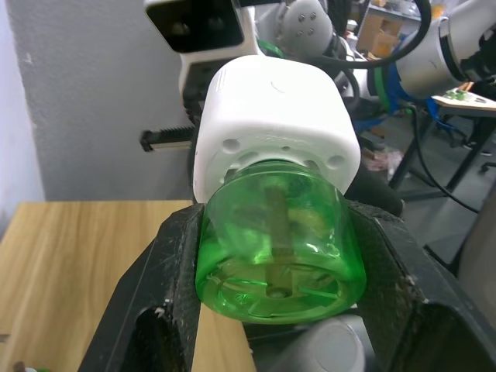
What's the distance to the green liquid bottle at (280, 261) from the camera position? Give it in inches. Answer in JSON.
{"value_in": 2.7}

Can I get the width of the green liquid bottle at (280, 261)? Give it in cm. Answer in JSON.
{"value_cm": 4.0}

